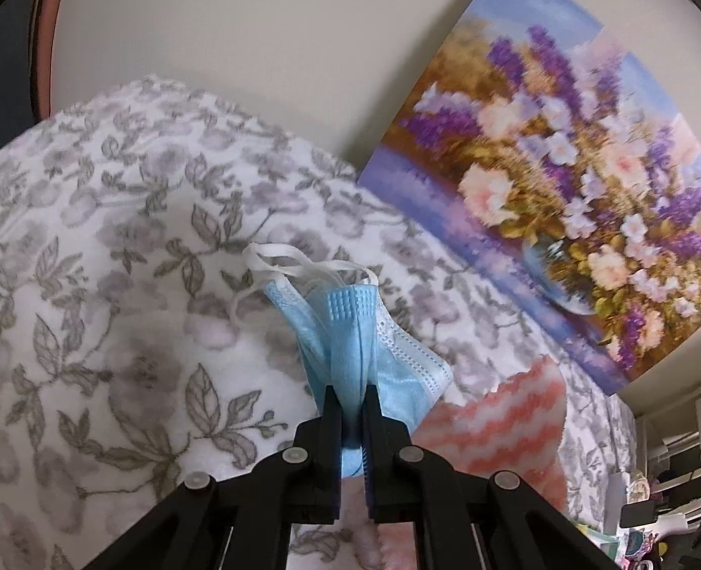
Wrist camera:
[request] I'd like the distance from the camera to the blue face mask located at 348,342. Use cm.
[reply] Roughly 11.2 cm from the viewpoint.
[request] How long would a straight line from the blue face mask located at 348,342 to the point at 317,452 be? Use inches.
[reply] The distance is about 1.7 in.
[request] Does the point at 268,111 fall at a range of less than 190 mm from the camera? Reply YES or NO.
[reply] NO
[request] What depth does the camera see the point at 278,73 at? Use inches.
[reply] Maybe 15.7 in.
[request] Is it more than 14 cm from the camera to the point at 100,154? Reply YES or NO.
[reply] YES
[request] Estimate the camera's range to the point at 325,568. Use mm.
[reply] 154 mm from the camera.
